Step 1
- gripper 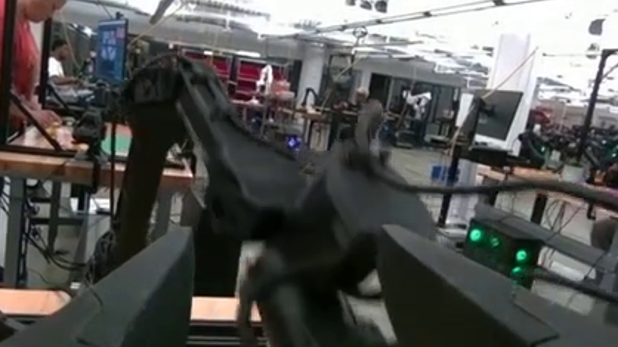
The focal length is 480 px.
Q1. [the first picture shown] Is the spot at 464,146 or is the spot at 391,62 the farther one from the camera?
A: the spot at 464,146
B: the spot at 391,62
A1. B

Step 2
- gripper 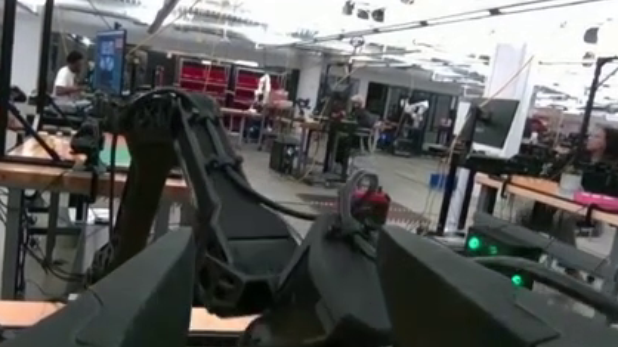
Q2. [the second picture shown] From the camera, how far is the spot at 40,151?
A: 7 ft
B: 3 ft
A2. A

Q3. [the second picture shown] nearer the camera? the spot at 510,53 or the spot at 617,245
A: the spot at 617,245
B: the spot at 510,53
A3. A

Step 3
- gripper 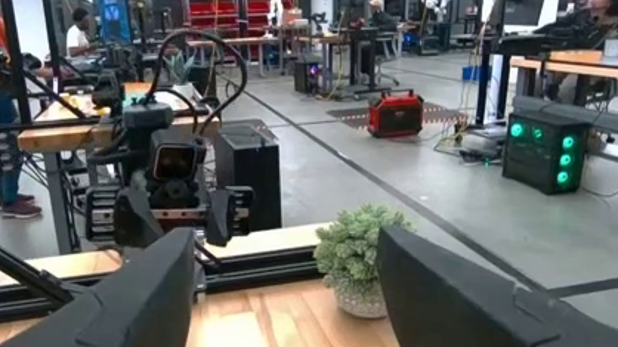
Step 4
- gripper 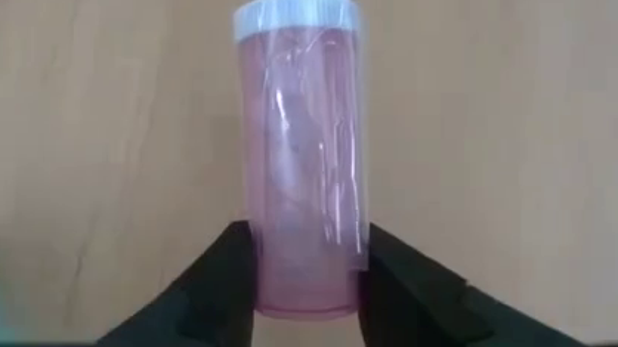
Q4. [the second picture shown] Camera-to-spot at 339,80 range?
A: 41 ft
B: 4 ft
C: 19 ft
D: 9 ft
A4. C

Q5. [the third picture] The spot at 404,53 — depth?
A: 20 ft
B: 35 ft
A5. A

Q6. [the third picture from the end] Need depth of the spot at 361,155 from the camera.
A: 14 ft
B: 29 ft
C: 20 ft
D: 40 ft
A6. C

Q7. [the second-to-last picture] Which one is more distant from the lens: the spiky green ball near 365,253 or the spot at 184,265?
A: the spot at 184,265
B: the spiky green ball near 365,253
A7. B

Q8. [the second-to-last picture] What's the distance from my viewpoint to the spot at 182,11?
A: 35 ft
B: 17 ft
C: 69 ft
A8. B

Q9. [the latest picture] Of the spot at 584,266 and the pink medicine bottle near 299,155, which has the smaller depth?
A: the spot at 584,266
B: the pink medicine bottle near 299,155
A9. B

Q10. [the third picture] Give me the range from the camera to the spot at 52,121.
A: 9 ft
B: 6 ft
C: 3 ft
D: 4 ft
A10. B

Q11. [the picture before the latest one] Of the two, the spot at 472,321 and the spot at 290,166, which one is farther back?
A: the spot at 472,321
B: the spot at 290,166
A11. B

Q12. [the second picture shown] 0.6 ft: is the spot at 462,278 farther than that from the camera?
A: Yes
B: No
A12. B

